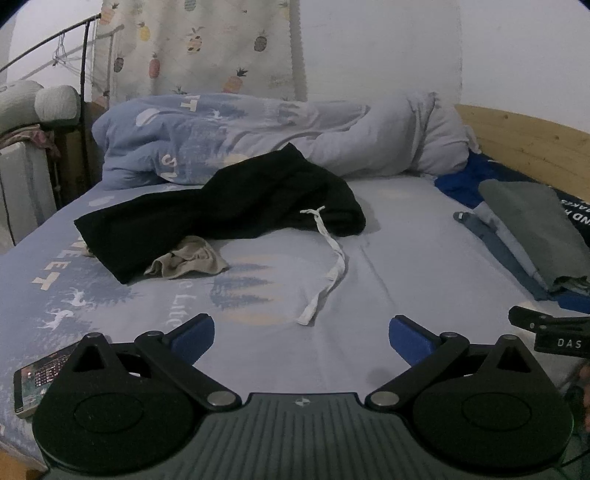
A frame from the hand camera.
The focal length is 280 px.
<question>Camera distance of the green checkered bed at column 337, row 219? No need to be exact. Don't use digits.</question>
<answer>not in frame</answer>
<question>Tell me the distance from the camera to point column 389, row 31. No need to be exact. Don't use digits.</question>
<answer>one hundred eleven centimetres</answer>
<question>between the bed at column 398, row 259 and point column 119, row 270 which is further from camera</question>
<answer>the bed at column 398, row 259</answer>
